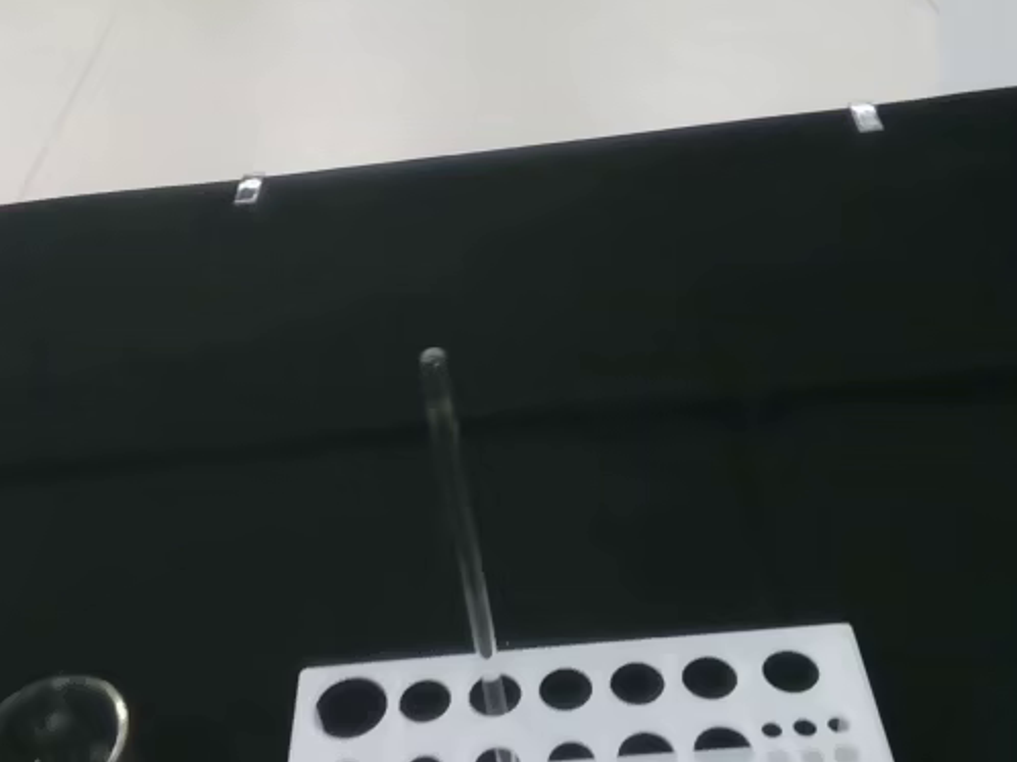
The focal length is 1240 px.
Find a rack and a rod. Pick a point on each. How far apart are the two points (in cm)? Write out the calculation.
Rack: at (583, 730), depth ≈ 48.5 cm
Rod: at (460, 503), depth ≈ 44.9 cm
Gap in the image plane ≈ 10.4 cm
Depth gap = 48.5 − 44.9 = 3.6 cm
Distance = √(gap in the image plane² + depth gap²) = √(10.4² + 3.6²) = 11.0 cm
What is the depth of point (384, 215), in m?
0.977
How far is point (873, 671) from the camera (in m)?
0.594
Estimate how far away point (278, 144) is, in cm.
254.9
